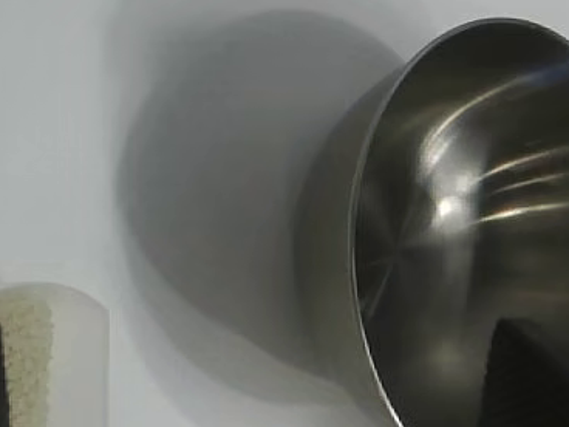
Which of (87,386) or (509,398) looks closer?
(509,398)

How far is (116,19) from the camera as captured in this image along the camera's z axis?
15.00 inches

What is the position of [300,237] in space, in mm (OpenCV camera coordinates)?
(9, 12, 412)

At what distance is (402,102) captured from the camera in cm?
39.7

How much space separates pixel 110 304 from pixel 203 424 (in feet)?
0.250

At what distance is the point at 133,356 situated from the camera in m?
0.371

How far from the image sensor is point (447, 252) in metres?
0.443

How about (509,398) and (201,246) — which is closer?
(509,398)

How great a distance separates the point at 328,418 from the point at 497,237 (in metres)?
0.134

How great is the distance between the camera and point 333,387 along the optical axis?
1.428ft

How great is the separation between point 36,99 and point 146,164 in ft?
0.196

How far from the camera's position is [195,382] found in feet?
1.266

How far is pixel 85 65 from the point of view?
0.370m

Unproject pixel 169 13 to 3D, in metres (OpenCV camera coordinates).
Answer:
(-0.058, -0.101, 0.398)

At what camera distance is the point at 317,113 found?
1.447 ft

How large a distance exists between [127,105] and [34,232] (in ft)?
0.249

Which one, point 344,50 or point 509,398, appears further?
point 344,50
